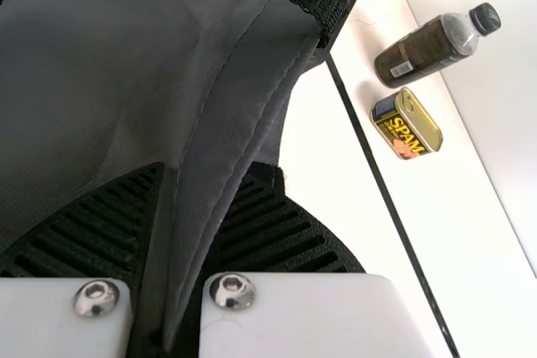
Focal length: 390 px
1. Edge to edge, how wide is the can? Reply in plain English.
Probably around 6.8 centimetres.
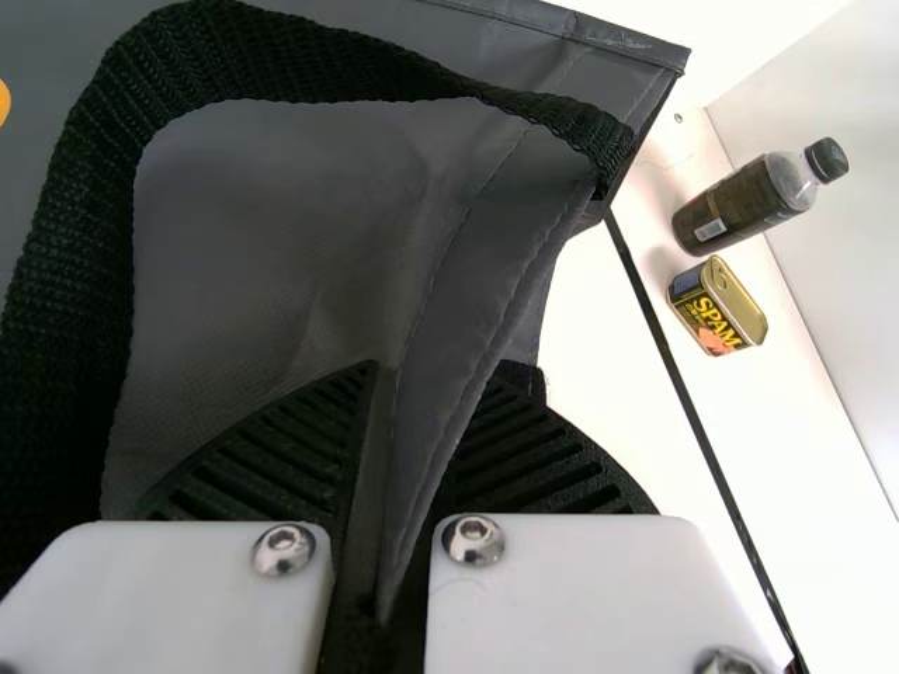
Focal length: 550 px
2. Edge to edge, how wide is the tin? Reply in plain English.
Probably around 9.4 centimetres.
